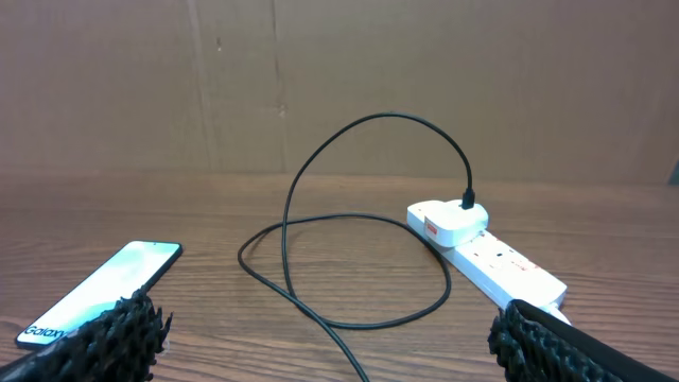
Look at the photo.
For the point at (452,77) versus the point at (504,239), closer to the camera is the point at (504,239).
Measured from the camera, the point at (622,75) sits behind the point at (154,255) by 4 inches.
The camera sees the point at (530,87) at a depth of 21 inches.
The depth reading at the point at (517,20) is 20 inches.
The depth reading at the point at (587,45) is 20 inches.
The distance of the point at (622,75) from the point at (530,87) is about 5 inches.
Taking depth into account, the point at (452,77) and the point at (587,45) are 8 inches apart.
